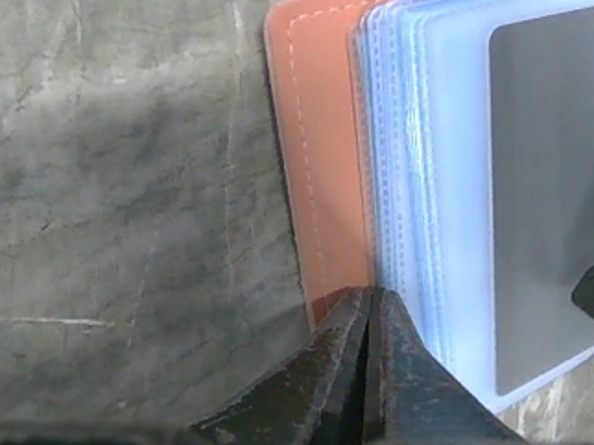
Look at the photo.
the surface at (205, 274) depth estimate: 13.6 cm
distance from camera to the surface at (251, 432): 7.8 cm
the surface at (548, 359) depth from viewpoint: 16.8 cm
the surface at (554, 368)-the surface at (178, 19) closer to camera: The surface at (178, 19)
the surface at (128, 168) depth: 12.4 cm
